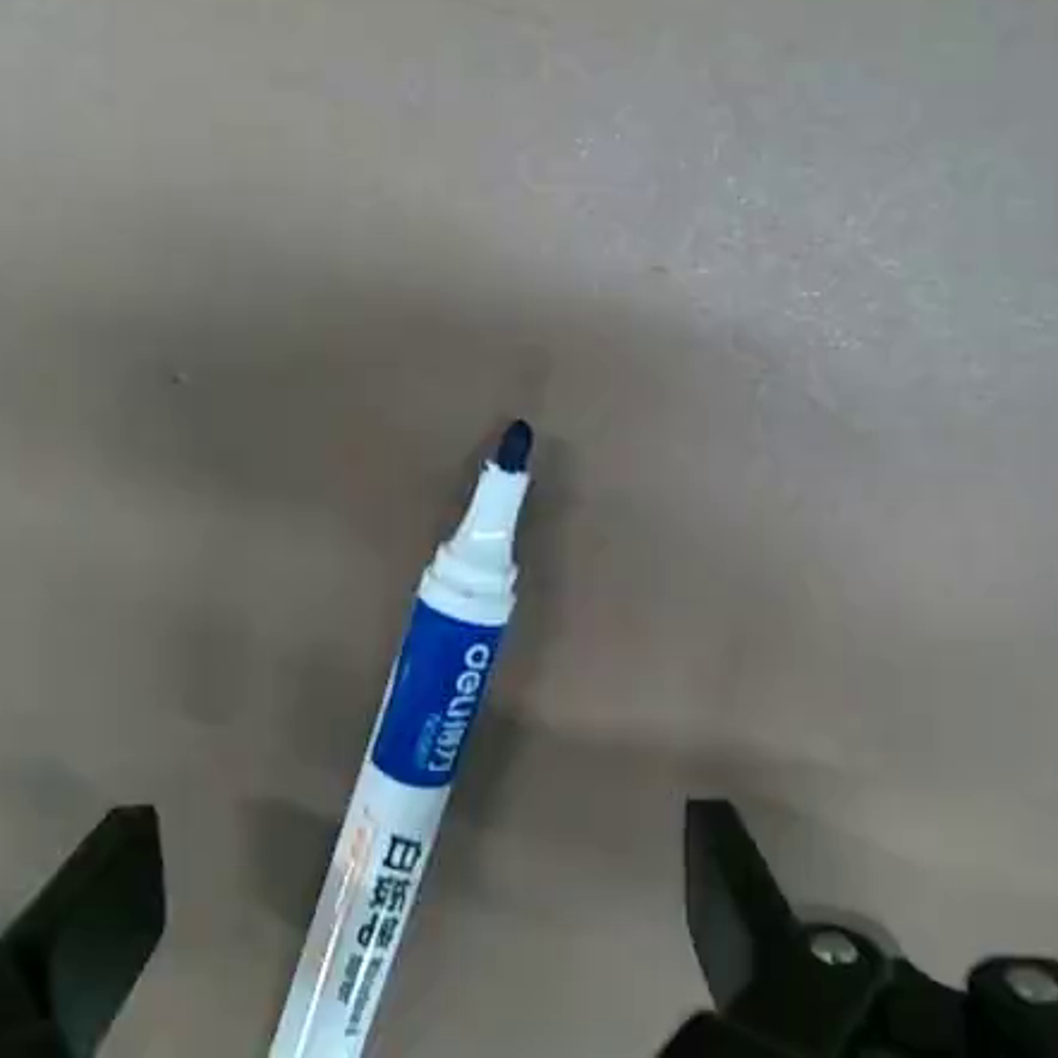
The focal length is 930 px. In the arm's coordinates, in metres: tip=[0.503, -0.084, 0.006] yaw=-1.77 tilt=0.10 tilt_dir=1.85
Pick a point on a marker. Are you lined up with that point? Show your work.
Marker: at (408, 781)
Going straight down, the gripper lands at: (431, 812)
Gap right in the image ≈ -0.002 m
Gap up in the image ≈ 0.011 m
Image right, in the arm's axes = (cos(yaw), sin(yaw)) = (cos(-1.77), sin(-1.77)) = (-0.198, -0.980)
Image up, in the arm's axes = (-sin(yaw), cos(yaw)) = (0.980, -0.198)
Move = gap right × image right + gap up × image up = -0.002 × (-0.198, -0.980) + 0.011 × (0.980, -0.198) = (0.011, 0.000) m
Goal = tip + move = (0.503, -0.084) + (0.011, 0.000) = (0.514, -0.084) m
Length of the move = √(0.011² + 0.000²) = 0.011 m
Lined up (within 0.02 m)? 0.011 < 0.02, so yes
